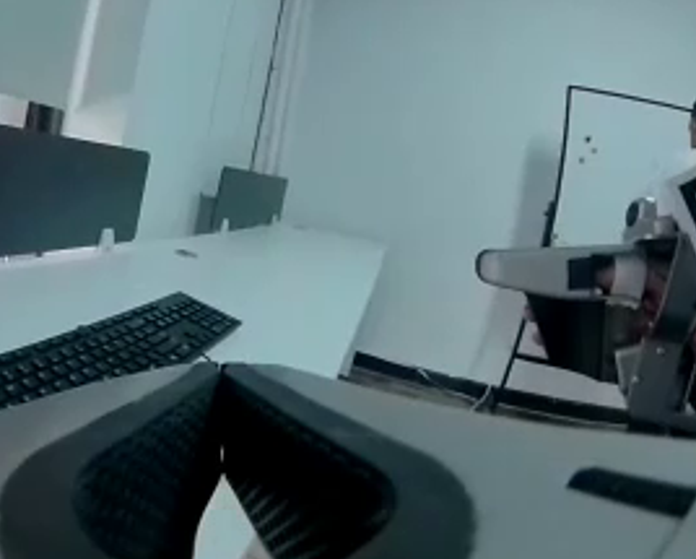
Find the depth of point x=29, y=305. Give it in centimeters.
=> 43.7
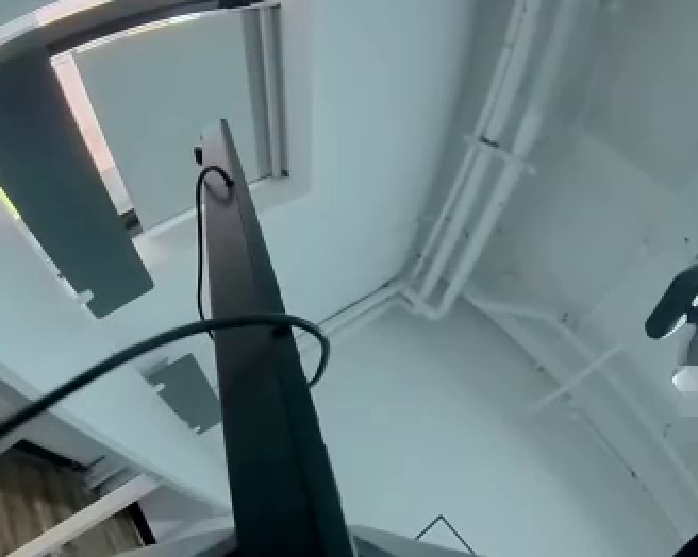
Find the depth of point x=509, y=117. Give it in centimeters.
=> 177.9
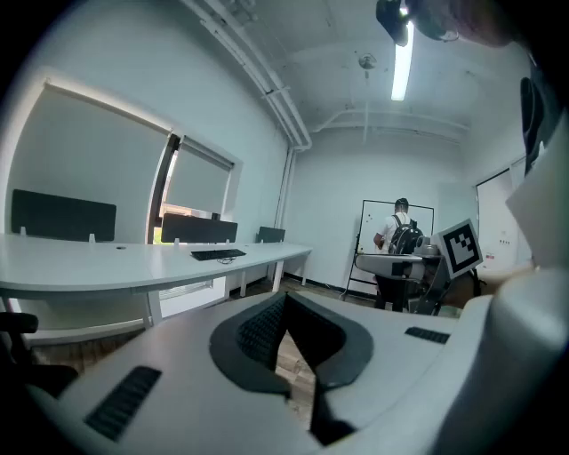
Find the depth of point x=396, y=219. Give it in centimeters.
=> 127.8
